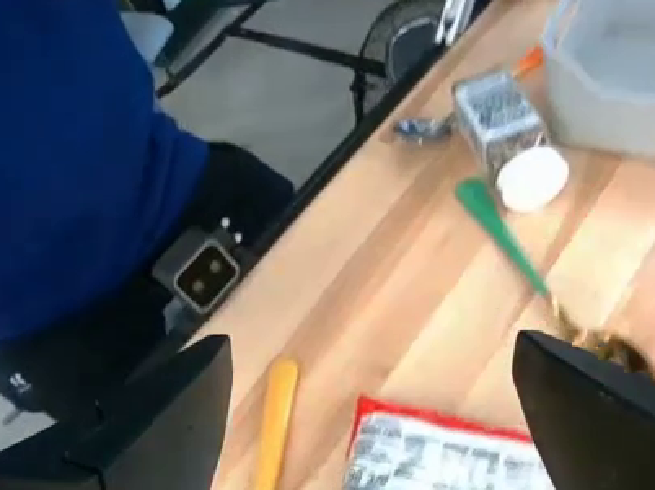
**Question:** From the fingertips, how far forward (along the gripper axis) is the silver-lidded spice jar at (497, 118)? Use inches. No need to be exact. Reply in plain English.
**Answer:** Only counting the approach direction, the silver-lidded spice jar at (497, 118) is forward of the fingertip plane by 11 in.

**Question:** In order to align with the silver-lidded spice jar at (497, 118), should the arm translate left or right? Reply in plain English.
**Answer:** With respect to the fingers, the silver-lidded spice jar at (497, 118) is located on the right.

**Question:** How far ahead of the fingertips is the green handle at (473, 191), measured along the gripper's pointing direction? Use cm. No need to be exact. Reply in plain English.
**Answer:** The green handle at (473, 191) lies ahead of the gripper tips, along the gripper axis, by 29 cm.

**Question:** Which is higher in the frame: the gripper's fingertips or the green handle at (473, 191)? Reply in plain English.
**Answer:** In the frame, the green handle at (473, 191) appears higher than the gripper's fingertips.

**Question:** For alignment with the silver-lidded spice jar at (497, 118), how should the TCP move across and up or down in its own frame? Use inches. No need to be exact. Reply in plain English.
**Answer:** To center the silver-lidded spice jar at (497, 118) on the tool axis, the gripper moves 4 in to the right and 1 in up.

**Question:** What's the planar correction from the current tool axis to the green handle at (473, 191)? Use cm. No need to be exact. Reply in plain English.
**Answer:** The sideways and vertical offset from the gripper's axis to the green handle at (473, 191) is 9 cm to the right and 3 cm down.

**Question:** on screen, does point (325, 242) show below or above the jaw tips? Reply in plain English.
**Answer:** Point (325, 242) appears above the jaw tips in the image.

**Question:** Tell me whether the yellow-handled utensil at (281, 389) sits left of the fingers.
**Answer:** yep

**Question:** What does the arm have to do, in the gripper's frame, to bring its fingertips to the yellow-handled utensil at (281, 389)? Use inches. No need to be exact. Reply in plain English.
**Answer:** In the tool frame, the offset from the fingertips to the yellow-handled utensil at (281, 389) is 2 in to the left, 5 in down and 8 in forward.

